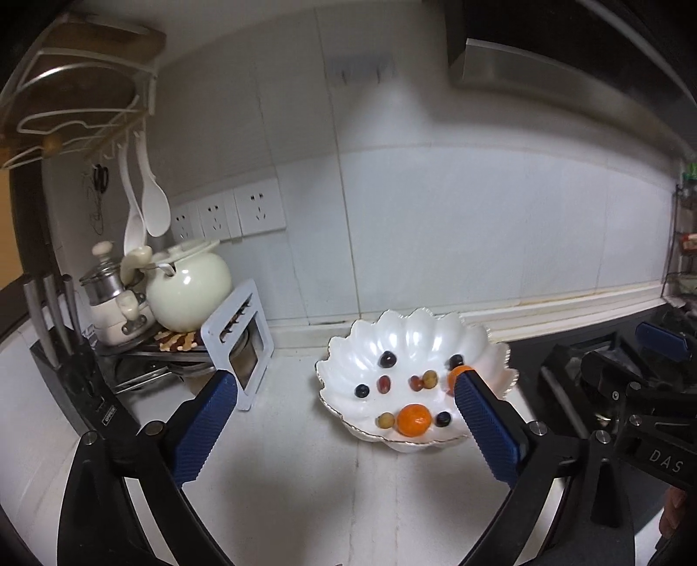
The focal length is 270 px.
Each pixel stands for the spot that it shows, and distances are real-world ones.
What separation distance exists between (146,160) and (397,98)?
1.375ft

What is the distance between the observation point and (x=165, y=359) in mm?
343

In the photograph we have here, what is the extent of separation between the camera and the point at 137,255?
28.6 centimetres

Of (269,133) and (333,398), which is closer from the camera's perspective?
(333,398)

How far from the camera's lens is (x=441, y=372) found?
40.9cm

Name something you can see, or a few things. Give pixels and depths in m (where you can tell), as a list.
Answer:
- white scalloped fruit bowl (404, 327): 0.480 m
- cream teapot (187, 291): 0.352 m
- knife block (81, 386)
- light blue rack (242, 343)

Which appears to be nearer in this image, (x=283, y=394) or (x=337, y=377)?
(x=337, y=377)

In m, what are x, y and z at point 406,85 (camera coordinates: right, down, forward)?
(0.099, -0.342, 0.328)

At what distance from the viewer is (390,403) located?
0.372 m

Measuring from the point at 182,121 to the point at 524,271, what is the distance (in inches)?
29.08

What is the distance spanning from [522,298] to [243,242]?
0.575 m

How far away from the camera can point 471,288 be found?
1.565ft

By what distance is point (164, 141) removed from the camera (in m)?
0.381

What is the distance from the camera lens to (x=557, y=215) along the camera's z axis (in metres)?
0.390

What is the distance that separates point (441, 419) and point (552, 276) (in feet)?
1.312

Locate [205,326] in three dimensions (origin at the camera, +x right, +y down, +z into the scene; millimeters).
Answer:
(-183, 40, 316)

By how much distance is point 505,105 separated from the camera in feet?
1.037

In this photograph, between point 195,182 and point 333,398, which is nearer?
point 333,398
